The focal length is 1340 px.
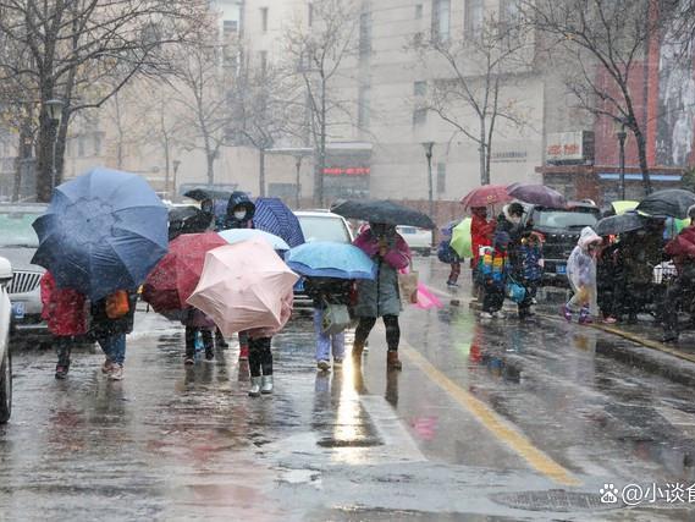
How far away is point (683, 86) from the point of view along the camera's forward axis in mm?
54469

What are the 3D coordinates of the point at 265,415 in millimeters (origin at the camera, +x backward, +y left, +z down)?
(-10955, 671, 1262)

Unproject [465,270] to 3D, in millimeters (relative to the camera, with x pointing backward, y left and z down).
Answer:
(-42273, -3750, 309)

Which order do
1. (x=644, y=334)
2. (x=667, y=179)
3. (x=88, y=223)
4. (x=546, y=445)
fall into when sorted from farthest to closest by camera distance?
(x=667, y=179)
(x=644, y=334)
(x=88, y=223)
(x=546, y=445)

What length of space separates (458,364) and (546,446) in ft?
17.7

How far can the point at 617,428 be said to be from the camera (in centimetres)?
1057

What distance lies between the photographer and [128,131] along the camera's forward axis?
79.7 meters

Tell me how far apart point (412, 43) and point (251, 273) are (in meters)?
52.7

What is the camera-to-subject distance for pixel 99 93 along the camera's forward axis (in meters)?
43.1

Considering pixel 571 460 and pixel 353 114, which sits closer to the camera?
pixel 571 460

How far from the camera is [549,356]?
53.3ft

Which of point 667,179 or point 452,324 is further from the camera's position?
point 667,179

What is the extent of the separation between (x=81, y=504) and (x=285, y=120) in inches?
2535

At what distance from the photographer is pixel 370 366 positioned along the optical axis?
1469 centimetres

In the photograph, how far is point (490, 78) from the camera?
200 feet

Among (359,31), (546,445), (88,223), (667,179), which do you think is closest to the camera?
(546,445)

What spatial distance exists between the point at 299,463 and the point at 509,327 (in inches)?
467

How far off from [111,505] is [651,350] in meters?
11.3

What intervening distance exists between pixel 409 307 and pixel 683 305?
7123 millimetres

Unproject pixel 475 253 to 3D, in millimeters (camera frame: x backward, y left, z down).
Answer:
(-22355, -2147, -123)

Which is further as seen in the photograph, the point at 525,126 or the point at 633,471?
the point at 525,126

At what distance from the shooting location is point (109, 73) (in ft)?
109

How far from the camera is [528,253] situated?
22181mm
